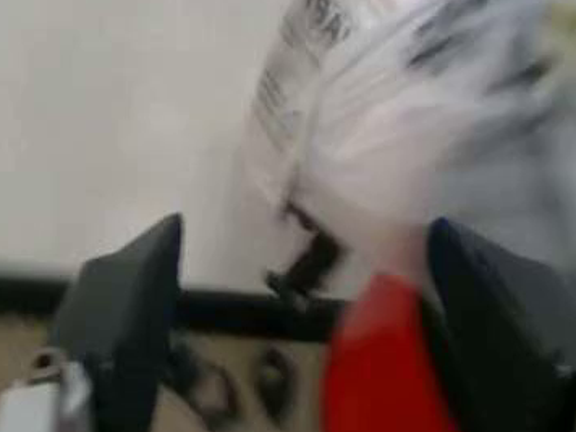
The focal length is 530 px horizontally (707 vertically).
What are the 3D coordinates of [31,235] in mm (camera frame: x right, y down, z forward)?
(-247, 14, 492)

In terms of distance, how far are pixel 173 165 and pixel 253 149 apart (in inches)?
3.89

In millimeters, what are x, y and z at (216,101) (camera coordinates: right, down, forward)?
(-63, -75, 462)

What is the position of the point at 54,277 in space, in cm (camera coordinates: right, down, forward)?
(-23.9, 4.7, 52.1)

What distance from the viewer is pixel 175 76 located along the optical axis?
1.452 ft

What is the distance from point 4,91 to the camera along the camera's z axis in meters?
0.417

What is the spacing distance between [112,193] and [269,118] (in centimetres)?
17.1

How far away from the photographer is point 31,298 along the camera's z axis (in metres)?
0.521

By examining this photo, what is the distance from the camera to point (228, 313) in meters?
0.591

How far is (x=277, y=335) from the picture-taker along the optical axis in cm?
61.6

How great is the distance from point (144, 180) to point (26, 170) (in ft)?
0.339

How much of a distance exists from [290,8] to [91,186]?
0.723ft

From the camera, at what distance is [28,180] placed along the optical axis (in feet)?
1.518

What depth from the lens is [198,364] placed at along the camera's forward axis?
561 mm

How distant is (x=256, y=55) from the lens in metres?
0.447

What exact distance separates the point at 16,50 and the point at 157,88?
0.363 ft

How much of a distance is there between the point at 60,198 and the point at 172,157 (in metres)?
0.109

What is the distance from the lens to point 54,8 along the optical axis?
1.293ft
